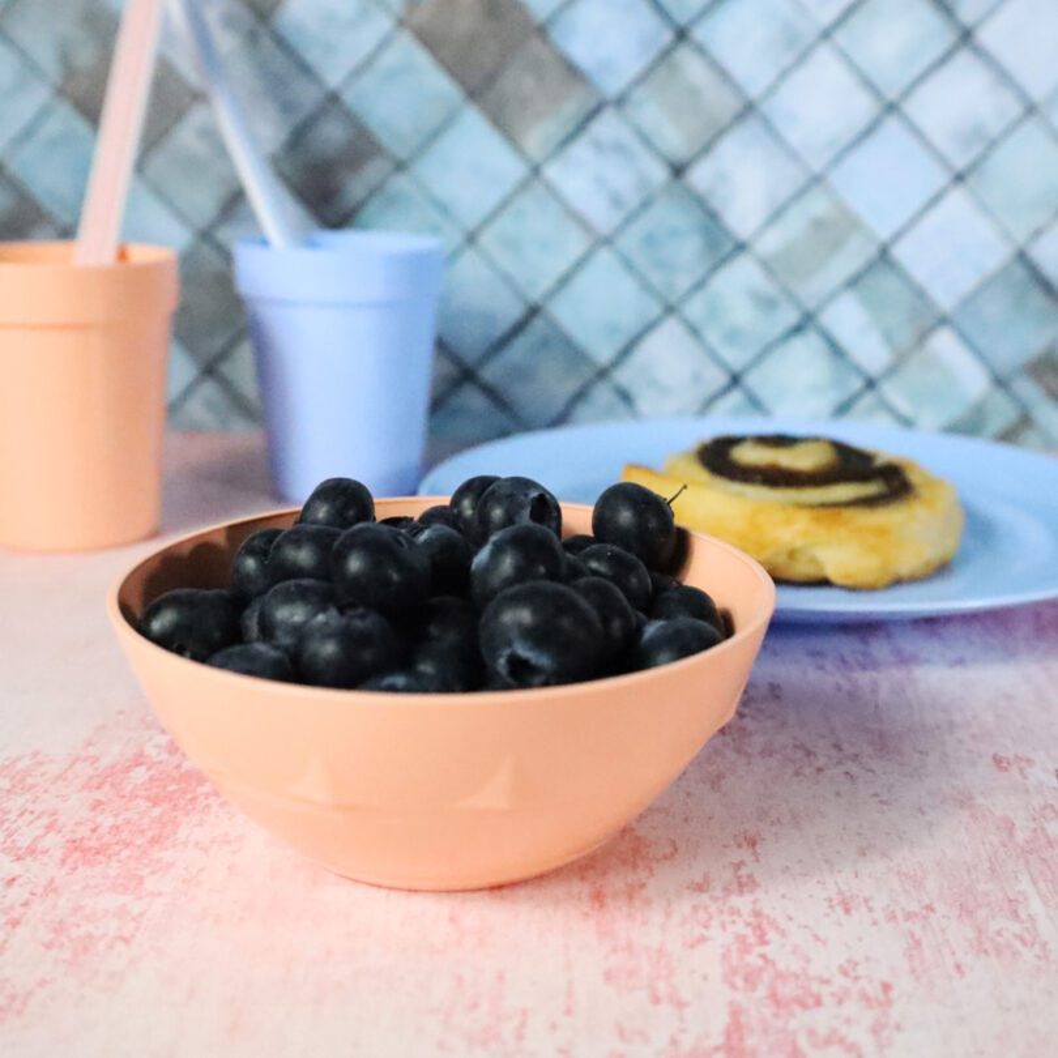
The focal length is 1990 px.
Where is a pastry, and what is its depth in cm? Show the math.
Position in the image: (814, 508)
Endpoints: (626, 469), (960, 537)
Size in the image = sqrt((960 - 626)^2 + (537 - 469)^2) = 341 px
Physical size: about 7.8 cm
Depth = focal length * physical size / size in the image = 1990 * 7.8 / 341 = 45.5 cm
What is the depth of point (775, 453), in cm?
49.2
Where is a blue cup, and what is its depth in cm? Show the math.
Position in the image: (342, 354)
Endpoints: (340, 231), (350, 477)
Size in the image = sqrt((350 - 340)^2 + (477 - 231)^2) = 246 px
Physical size: about 6.5 cm
Depth = focal length * physical size / size in the image = 1990 * 6.5 / 246 = 52.6 cm
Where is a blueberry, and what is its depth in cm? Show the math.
Position in the image: (541, 636)
Endpoints: (481, 634), (602, 639)
Size in the image = sqrt((602 - 481)^2 + (639 - 634)^2) = 121 px
Physical size: about 1.9 cm
Depth = focal length * physical size / size in the image = 1990 * 1.9 / 121 = 31.2 cm
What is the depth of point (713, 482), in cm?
47.1
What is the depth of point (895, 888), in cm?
33.3
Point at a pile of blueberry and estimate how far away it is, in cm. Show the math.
Position in the image: (448, 592)
Endpoints: (145, 613), (704, 592)
Size in the image = sqrt((704 - 145)^2 + (613 - 592)^2) = 559 px
Physical size: about 9.0 cm
Depth = focal length * physical size / size in the image = 1990 * 9.0 / 559 = 32.0 cm
